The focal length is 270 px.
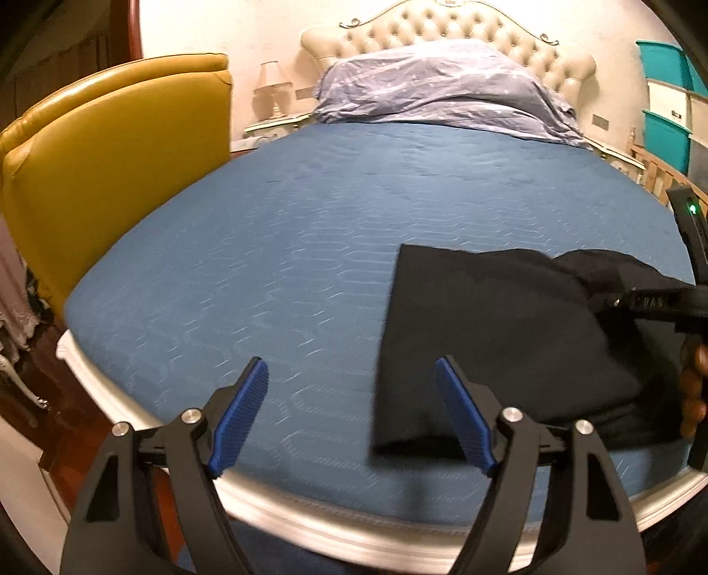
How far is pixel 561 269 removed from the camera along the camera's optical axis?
0.246m

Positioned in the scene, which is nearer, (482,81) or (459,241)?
(459,241)

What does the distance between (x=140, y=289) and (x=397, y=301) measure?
1.260 ft

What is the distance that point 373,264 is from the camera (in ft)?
1.036

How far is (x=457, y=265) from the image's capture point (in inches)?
10.55

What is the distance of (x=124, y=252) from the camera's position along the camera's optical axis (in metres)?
0.447

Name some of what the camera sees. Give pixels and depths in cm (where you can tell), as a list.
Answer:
- crumpled lilac quilt (442, 84): 96.6 cm
- tufted headboard (442, 22)
- lamp (270, 89): 155.7 cm
- pants (486, 345): 19.2 cm
- yellow chair (110, 168)

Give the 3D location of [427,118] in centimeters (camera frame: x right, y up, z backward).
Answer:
(35.2, 81.0, -106.9)

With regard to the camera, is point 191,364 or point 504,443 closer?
point 504,443

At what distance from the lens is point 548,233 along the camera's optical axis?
347 mm

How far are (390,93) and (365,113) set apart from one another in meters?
0.178

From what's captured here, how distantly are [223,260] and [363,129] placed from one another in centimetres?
96.5

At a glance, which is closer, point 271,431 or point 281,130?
point 271,431

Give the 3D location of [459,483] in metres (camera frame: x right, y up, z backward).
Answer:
(0.069, -0.124, -0.132)

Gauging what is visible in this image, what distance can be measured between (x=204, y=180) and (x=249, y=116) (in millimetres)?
1358

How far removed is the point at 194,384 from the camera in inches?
8.06

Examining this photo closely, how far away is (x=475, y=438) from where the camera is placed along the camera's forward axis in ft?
0.226

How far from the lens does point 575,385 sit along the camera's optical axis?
0.148m
